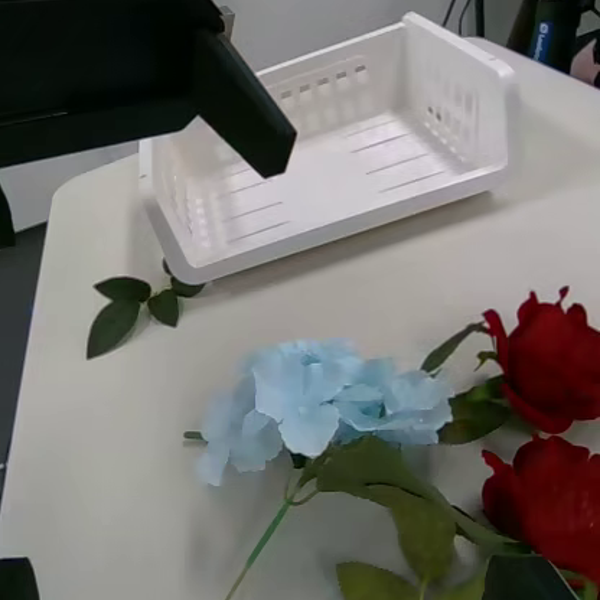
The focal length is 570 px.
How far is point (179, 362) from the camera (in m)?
0.521
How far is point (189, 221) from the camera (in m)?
0.658
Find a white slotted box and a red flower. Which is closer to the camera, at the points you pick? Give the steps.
White slotted box: pixel (413, 113), depth ≈ 72.5 cm
Red flower: pixel (553, 367), depth ≈ 35.0 cm
Depths: 35.0 < 72.5
Closer to the camera: red flower
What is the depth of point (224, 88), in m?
0.215
